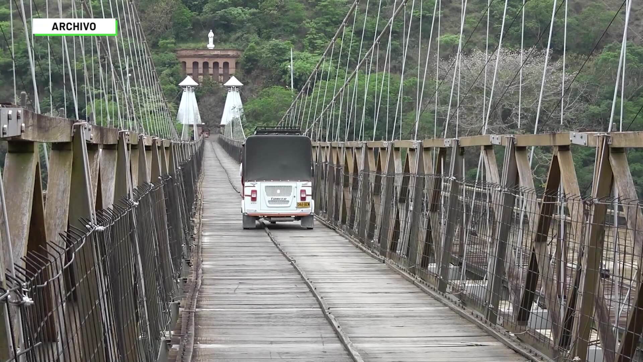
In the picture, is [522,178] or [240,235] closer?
[522,178]

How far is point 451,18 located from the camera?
34.6m

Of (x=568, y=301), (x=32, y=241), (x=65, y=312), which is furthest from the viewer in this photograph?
(x=568, y=301)

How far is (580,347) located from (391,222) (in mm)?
6560

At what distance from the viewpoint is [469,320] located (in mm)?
7340

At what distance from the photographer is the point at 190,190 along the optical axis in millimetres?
18125

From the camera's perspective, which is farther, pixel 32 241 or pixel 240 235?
pixel 240 235

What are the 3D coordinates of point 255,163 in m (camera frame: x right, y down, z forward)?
(-1.34, -0.36, 17.33)

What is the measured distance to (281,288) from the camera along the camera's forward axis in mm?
9539

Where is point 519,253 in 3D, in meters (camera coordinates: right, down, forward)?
(1.46, 0.54, 6.36)

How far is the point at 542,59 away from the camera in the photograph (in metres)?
35.6

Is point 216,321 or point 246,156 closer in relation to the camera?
point 216,321

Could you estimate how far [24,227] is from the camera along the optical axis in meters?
3.24

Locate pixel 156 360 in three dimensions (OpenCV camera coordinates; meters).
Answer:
(-1.10, 1.20, 5.75)

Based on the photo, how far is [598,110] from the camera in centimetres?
2378

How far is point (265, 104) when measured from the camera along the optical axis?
6372cm

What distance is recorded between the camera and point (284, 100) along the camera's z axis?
6222 cm

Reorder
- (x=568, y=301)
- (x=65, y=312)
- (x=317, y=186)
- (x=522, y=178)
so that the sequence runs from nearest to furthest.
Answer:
1. (x=65, y=312)
2. (x=568, y=301)
3. (x=522, y=178)
4. (x=317, y=186)

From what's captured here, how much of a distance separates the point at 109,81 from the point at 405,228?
28189mm

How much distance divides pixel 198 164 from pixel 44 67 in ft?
41.8

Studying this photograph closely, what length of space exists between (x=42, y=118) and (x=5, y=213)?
0.93 m

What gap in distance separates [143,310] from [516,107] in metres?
24.7

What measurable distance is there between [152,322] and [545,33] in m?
32.5
